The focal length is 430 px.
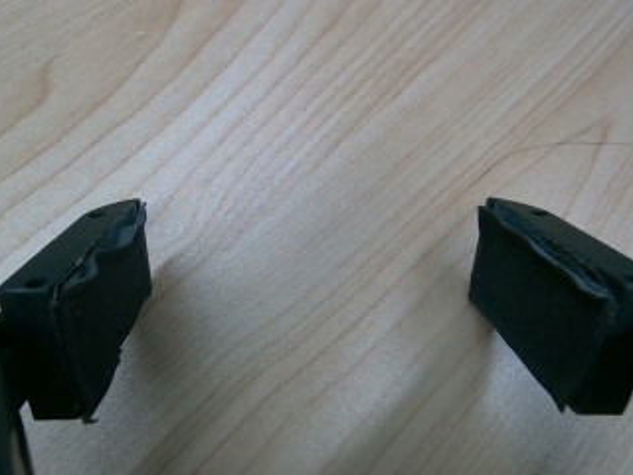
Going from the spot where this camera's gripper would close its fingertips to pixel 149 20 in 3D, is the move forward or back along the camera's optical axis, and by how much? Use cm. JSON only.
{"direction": "forward", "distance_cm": 2.3}

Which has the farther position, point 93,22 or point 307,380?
point 93,22

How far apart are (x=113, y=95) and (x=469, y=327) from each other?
4.56 inches

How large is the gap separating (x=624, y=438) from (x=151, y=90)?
0.144 meters

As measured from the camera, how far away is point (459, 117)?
128mm

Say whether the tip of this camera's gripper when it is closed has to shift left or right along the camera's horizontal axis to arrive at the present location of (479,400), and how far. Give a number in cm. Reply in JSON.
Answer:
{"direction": "right", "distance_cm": 3.4}

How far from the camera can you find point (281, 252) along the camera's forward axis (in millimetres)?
107

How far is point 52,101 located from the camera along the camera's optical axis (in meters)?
0.120

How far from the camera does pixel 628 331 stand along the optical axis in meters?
0.059

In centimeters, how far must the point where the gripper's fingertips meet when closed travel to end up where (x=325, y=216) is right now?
0.8

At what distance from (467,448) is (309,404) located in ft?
0.112

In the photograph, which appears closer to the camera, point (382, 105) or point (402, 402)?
point (402, 402)

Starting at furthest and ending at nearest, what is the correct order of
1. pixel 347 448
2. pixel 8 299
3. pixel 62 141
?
1. pixel 62 141
2. pixel 347 448
3. pixel 8 299

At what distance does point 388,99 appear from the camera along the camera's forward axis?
0.129m

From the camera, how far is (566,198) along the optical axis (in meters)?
0.119

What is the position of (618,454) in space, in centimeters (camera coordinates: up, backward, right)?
(-4.4, -9.2, 6.1)

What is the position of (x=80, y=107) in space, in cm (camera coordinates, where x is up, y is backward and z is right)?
(3.8, -11.9, -6.9)

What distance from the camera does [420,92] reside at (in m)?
0.131

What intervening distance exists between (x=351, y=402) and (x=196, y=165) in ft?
0.235

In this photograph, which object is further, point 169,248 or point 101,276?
point 169,248

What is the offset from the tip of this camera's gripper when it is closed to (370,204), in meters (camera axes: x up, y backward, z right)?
(0.011, -0.002, 0.013)

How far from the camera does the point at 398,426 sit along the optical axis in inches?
3.66

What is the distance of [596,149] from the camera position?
0.416ft

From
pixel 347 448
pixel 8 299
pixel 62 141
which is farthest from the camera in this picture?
pixel 62 141

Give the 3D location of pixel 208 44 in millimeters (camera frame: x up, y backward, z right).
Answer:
(61, -133, -34)
